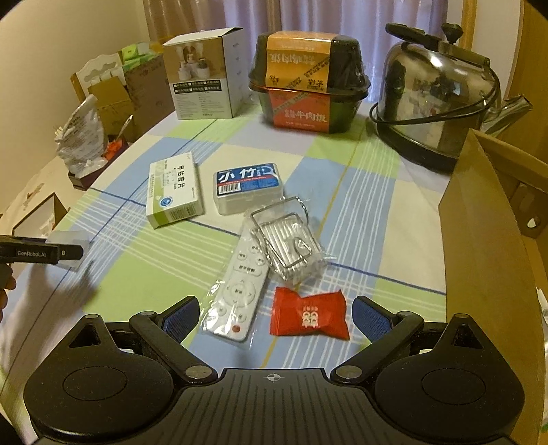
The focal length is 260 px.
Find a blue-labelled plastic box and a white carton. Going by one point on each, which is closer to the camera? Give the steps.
Blue-labelled plastic box: at (248, 186), depth ≈ 29.9 cm
White carton: at (206, 78), depth ≈ 41.3 cm
Compare the depths: 29.9 < 41.3
Answer: blue-labelled plastic box
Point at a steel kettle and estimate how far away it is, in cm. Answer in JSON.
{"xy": [435, 102], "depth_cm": 28.6}
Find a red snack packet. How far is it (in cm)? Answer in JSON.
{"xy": [310, 316], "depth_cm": 21.1}
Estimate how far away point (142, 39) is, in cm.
128.2
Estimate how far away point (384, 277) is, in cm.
24.7
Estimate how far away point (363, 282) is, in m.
0.246
